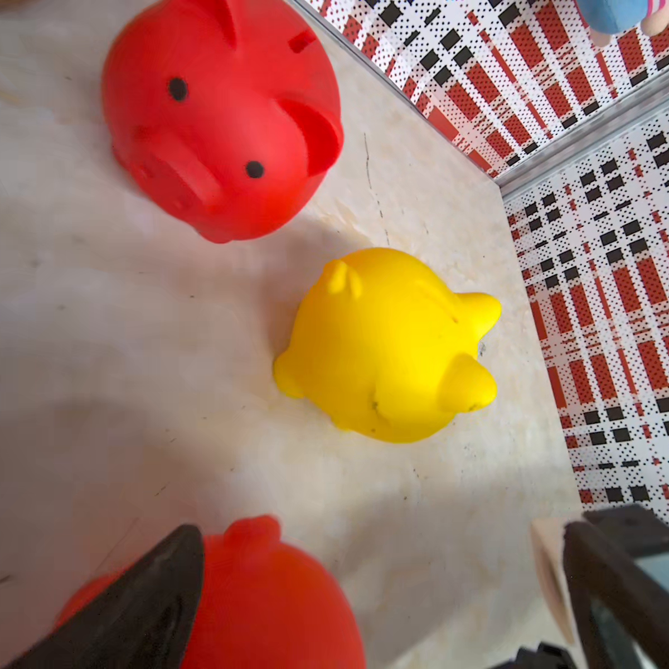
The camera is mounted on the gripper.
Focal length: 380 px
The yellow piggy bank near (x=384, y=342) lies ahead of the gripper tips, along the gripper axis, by 10.5 cm.
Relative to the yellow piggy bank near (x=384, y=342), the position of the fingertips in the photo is lower.
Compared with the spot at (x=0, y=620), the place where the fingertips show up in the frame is higher.
